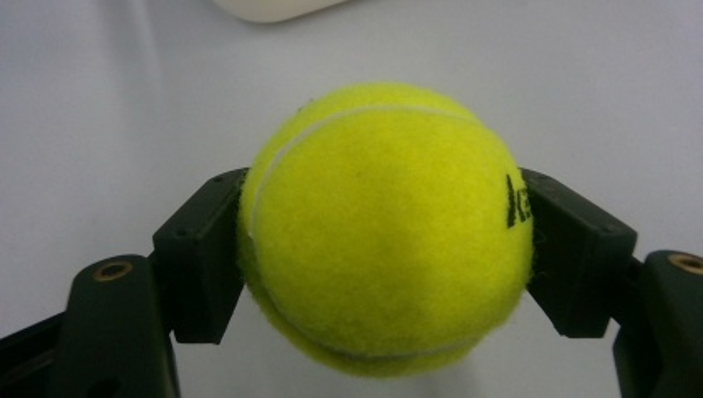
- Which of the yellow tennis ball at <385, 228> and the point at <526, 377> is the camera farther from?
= point at <526, 377>
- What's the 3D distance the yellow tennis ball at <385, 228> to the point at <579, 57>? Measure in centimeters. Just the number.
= 16.3
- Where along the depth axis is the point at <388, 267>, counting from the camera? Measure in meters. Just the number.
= 0.073
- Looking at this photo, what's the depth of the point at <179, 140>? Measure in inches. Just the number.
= 6.5
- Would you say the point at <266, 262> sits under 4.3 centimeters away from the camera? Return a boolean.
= False
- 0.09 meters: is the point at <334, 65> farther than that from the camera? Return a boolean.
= True
